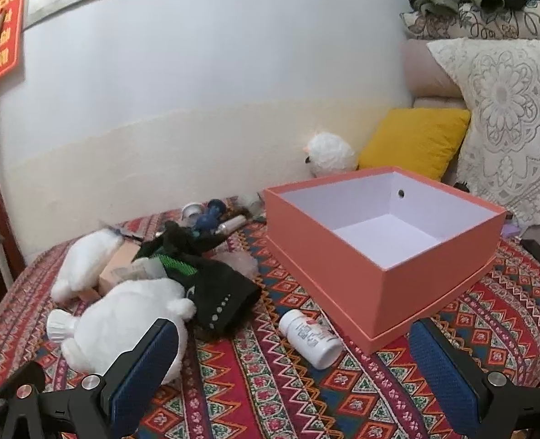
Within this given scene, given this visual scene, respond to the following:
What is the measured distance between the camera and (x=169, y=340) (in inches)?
3.89

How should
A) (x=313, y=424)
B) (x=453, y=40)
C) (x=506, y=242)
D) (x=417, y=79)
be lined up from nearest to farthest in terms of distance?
(x=313, y=424) < (x=506, y=242) < (x=453, y=40) < (x=417, y=79)

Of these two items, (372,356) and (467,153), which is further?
(467,153)

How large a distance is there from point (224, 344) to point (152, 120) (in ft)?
2.64

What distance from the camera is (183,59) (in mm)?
828

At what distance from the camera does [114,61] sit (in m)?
0.76

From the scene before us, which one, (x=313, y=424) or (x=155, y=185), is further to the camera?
(x=155, y=185)

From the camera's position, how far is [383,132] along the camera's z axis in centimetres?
100.0

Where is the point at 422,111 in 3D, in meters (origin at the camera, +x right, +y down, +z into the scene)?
(0.565, -0.425, 0.896)

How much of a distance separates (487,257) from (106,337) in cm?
63.4

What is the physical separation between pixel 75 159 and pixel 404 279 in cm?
106.0

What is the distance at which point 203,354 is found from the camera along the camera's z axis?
1.132ft

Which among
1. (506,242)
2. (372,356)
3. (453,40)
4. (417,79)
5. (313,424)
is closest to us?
(313,424)

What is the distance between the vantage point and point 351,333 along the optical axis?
13.42 inches

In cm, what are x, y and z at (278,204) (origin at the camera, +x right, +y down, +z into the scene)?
(1.5, -2.6, 49.0)

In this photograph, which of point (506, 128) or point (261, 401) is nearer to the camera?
point (261, 401)

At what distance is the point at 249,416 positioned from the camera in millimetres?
255

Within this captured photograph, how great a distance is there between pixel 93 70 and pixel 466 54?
1.28 m

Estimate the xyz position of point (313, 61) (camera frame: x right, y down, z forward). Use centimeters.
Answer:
(15.1, -60.5, 93.7)

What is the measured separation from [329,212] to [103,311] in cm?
50.9

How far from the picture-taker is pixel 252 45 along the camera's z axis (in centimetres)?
86.8

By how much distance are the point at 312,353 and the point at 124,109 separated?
944mm

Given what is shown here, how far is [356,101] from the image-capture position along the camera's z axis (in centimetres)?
102.9
